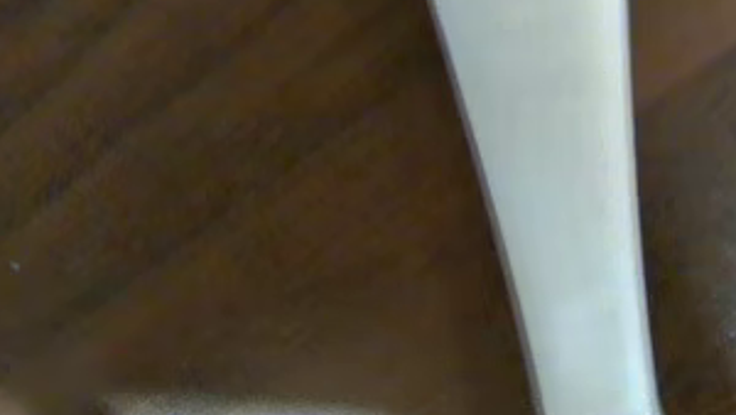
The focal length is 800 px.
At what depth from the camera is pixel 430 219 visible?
84 millimetres

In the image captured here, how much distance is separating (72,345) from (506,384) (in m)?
0.050

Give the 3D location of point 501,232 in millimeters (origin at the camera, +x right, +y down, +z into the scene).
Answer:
(14, 3, 82)

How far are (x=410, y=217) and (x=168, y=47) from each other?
3.0 centimetres

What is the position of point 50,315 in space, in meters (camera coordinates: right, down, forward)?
(-0.035, 0.012, 0.092)

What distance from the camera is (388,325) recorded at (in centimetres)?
8.8

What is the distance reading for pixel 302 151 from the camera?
8.4cm

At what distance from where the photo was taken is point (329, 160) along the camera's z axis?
8.4 centimetres

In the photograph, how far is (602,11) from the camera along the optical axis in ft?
0.242

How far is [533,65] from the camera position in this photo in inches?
2.97

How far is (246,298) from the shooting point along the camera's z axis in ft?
0.292

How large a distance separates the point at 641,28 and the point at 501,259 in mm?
27

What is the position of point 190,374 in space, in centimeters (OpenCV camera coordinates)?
(-2.0, 1.9, 9.3)

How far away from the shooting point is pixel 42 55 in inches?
3.28

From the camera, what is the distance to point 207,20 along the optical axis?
0.081m

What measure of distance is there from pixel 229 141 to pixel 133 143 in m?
0.010

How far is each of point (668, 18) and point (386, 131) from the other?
0.098 feet
